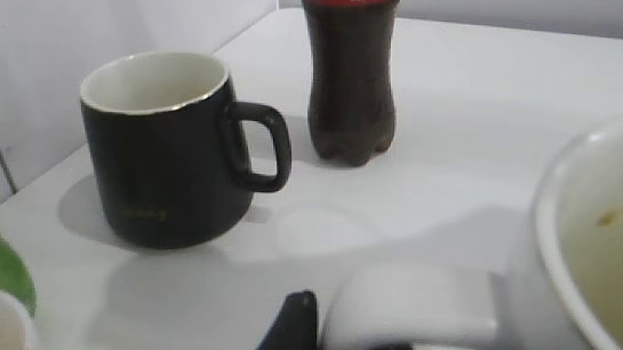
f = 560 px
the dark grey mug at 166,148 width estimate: 10.6 centimetres.
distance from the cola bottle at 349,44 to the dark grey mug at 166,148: 12.9 centimetres.
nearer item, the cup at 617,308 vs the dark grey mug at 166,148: The cup.
